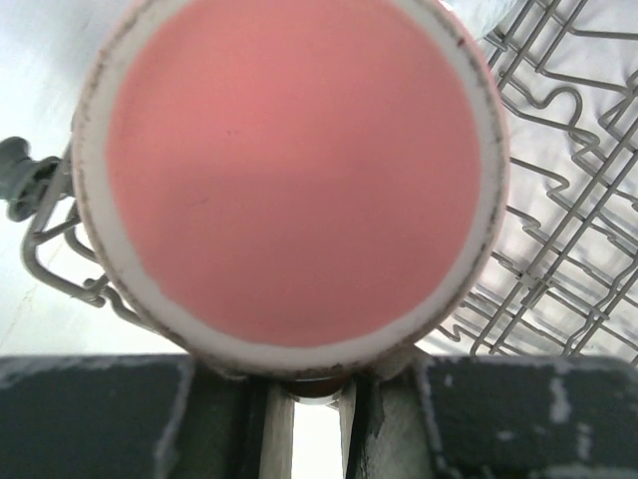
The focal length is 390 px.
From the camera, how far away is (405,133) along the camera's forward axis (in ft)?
0.220

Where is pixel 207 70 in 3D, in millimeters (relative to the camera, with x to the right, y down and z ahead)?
(-19, -29, 66)

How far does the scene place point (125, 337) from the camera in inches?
10.10

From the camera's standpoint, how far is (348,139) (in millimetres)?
66

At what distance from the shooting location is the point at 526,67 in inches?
9.65

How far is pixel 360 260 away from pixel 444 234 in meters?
0.016

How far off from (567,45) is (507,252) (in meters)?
0.140

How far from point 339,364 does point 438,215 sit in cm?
3.1

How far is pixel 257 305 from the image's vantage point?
2.49 inches

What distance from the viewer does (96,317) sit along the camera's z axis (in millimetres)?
250

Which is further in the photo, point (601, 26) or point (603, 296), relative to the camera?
point (603, 296)

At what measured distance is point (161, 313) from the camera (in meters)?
0.062

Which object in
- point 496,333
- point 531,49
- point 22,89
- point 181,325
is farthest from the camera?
point 496,333

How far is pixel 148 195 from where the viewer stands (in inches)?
2.51

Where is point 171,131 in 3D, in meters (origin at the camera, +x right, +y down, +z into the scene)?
(-0.025, -0.018, 0.065)

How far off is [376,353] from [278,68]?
51 mm

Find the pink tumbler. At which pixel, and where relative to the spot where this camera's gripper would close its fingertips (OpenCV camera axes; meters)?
(289,170), offset (-0.003, -0.030, -0.084)

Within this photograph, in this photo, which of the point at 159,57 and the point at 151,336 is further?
the point at 151,336
